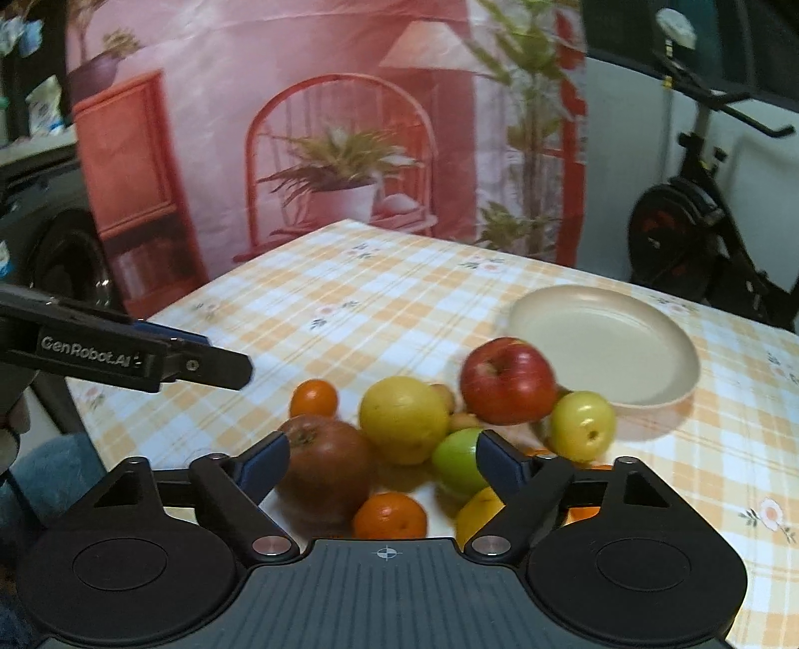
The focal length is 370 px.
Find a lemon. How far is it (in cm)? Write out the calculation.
Pixel: (402, 418)
Opposite edges: (358, 407), (447, 435)
Span in pixels = √((447 - 358)² + (435 - 407)²) = 93 px
True span ≈ 5.6 cm
Distance = focal length · true span / span in pixels = 370 · 5.6 / 93 = 22.3 cm
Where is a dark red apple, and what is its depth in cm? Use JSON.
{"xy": [324, 467], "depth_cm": 18.4}
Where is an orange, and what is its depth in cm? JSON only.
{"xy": [389, 513], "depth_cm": 17.5}
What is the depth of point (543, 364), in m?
0.220
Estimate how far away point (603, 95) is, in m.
0.993
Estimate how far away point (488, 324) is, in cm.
36.8
